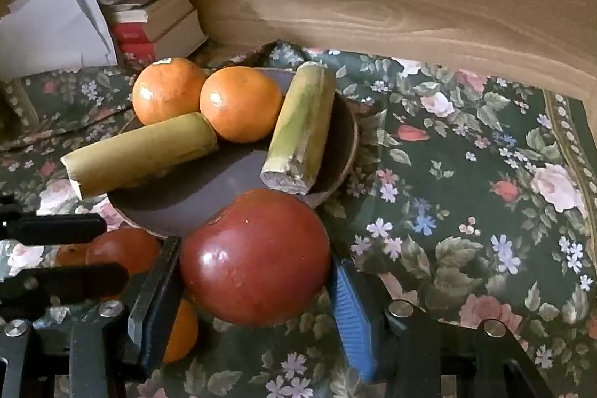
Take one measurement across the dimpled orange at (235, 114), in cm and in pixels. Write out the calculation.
Physical span ≈ 5.6 cm
Edges: (228, 140), (250, 68)
Span in the image = √((250 - 228)² + (140 - 68)²) = 75 px
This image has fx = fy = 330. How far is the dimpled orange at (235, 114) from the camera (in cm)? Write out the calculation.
Distance = focal length × physical span / span in the image = 330 × 5.6 / 75 = 24.6 cm
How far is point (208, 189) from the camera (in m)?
0.23
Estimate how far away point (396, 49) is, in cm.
32.5
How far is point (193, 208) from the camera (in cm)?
21.7
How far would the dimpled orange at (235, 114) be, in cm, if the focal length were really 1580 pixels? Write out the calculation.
Distance = focal length × physical span / span in the image = 1580 × 5.6 / 75 = 118.0 cm
